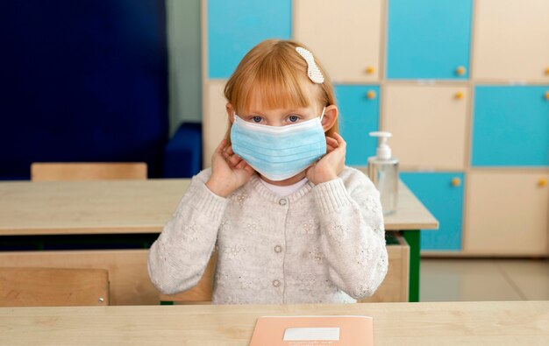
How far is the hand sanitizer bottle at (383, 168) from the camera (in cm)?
225.6
